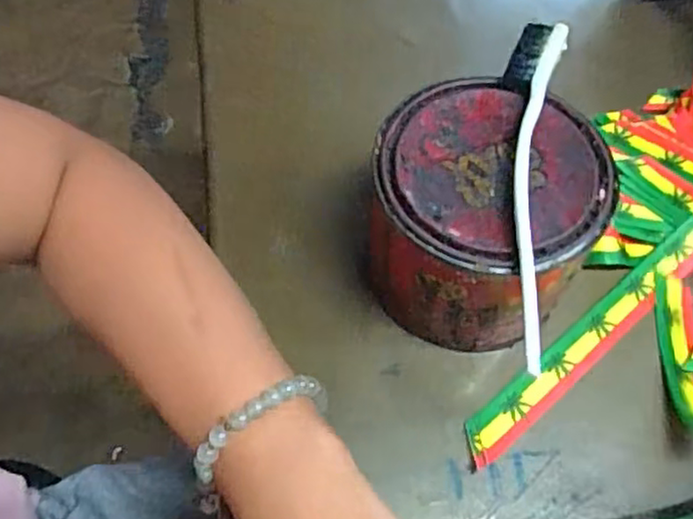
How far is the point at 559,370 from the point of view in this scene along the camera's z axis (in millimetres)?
334

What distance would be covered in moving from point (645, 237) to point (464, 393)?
139 millimetres

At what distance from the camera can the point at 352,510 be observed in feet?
0.830

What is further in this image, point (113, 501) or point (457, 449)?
point (113, 501)

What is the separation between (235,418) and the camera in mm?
262

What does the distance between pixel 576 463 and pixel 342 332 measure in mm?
129

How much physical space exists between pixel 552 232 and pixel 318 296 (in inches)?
5.40

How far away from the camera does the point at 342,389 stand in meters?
0.336

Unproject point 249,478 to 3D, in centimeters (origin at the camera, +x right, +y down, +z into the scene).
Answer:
(-3.7, 8.4, 25.9)

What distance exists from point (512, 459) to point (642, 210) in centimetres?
15.9

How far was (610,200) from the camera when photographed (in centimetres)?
28.3

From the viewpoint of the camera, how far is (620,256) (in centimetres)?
35.7

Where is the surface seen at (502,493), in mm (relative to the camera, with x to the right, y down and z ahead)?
(71, 106, 307)

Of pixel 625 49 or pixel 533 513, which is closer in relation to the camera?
pixel 533 513

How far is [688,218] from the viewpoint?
36.7 centimetres

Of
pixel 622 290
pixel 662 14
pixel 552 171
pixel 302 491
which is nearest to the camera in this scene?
pixel 302 491

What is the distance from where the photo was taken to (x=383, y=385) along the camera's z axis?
1.094ft

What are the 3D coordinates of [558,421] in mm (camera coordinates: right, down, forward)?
(102, 78, 324)

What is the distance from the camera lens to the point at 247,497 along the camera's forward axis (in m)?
0.257

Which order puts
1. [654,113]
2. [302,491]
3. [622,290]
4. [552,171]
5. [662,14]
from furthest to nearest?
1. [662,14]
2. [654,113]
3. [622,290]
4. [552,171]
5. [302,491]

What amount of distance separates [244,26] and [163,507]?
1.261 ft

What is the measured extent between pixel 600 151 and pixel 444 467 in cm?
15.9

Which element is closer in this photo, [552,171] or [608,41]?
[552,171]
